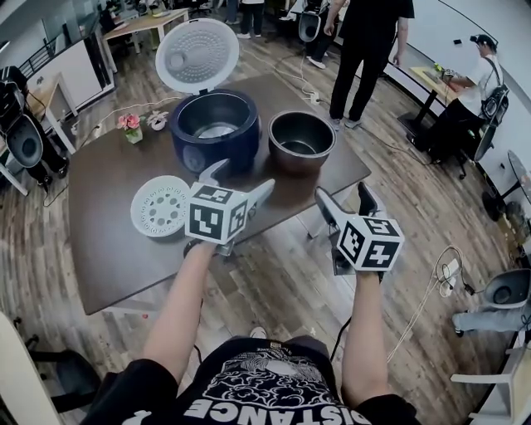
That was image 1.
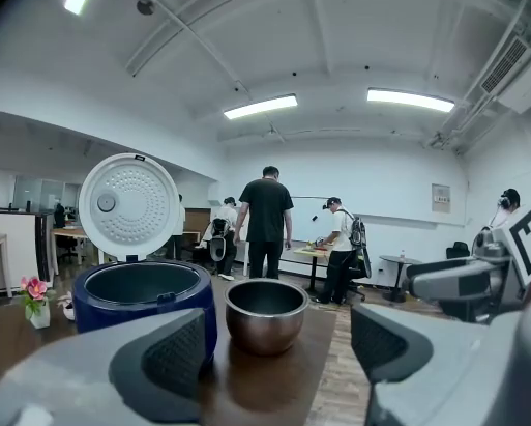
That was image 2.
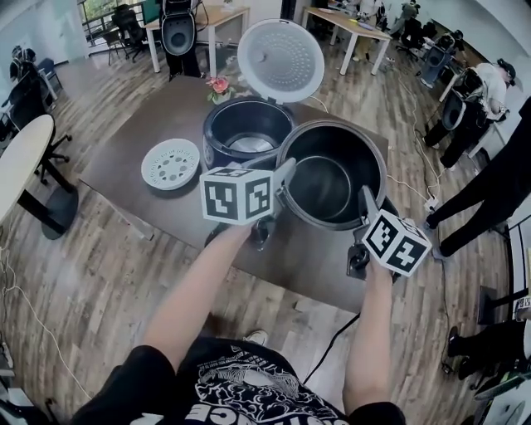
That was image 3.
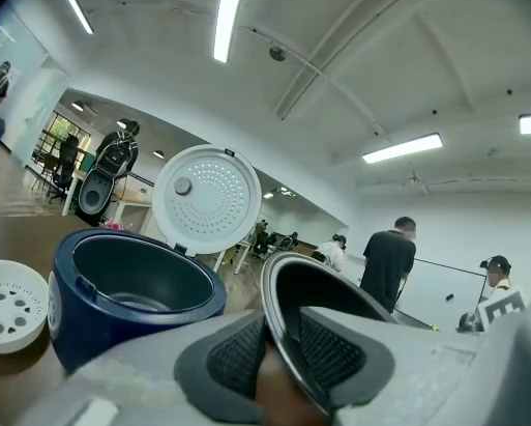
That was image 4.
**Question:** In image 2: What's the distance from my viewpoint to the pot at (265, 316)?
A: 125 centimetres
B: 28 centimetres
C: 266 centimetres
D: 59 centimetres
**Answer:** B

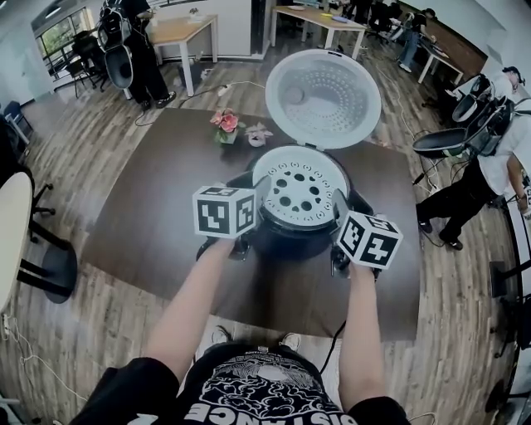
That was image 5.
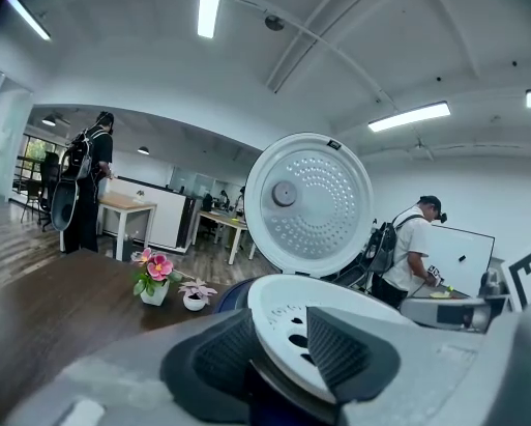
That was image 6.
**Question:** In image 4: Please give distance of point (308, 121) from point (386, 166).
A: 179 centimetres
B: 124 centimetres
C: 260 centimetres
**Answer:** A

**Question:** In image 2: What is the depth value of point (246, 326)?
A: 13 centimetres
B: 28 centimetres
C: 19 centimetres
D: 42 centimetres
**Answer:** B

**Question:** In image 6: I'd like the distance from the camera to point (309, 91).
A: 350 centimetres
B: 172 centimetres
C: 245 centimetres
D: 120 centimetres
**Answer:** C

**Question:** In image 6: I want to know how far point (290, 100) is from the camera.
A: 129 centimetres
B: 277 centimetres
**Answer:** B

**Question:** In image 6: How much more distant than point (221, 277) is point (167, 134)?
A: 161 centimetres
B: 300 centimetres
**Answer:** A

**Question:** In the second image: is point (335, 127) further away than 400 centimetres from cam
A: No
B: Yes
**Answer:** A

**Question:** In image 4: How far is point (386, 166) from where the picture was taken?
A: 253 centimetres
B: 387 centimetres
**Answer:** A

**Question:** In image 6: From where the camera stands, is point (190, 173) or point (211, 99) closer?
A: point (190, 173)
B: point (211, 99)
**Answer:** B

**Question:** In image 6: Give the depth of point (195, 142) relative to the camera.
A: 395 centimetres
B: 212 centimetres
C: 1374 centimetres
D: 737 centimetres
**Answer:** A

